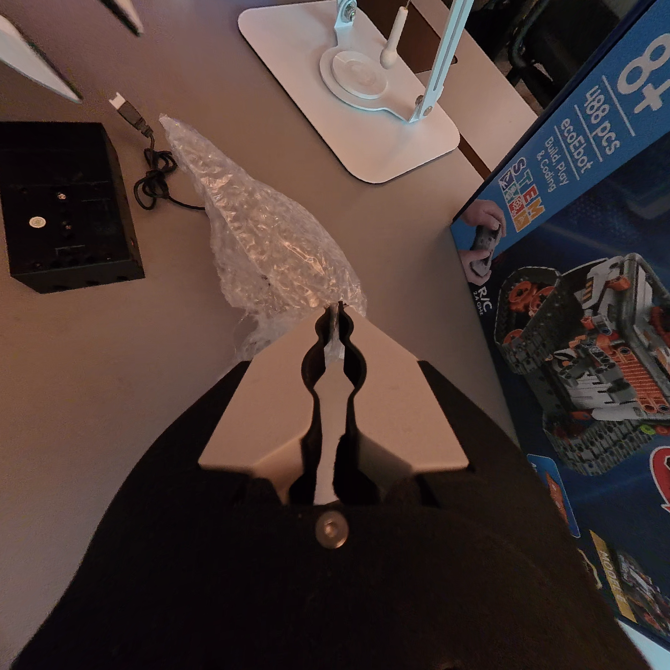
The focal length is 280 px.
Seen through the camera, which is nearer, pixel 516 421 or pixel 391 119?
pixel 516 421

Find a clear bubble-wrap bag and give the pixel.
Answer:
(268, 246)

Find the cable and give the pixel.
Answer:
(152, 177)

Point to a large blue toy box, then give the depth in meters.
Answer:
(580,253), 0.172 meters

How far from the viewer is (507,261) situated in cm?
22.3

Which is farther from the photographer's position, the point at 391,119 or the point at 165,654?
the point at 391,119

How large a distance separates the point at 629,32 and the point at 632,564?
287 millimetres

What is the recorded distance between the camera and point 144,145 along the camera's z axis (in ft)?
0.71

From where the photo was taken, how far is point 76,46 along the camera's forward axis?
22.5 cm

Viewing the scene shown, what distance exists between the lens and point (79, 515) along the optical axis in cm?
15.0

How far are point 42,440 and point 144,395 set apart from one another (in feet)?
0.17

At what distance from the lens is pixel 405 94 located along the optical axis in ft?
1.03

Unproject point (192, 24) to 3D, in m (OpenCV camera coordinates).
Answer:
(-0.134, -0.293, 0.265)

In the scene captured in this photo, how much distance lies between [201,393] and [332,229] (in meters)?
0.17

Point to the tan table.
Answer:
(109, 362)

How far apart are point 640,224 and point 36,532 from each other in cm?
34.6

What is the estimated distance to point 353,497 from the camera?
0.19m

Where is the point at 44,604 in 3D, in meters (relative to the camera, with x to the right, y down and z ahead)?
(-0.142, 0.131, 0.137)

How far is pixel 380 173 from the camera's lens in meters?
0.28

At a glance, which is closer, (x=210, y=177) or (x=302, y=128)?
(x=210, y=177)

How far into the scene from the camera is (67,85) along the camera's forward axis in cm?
13.4
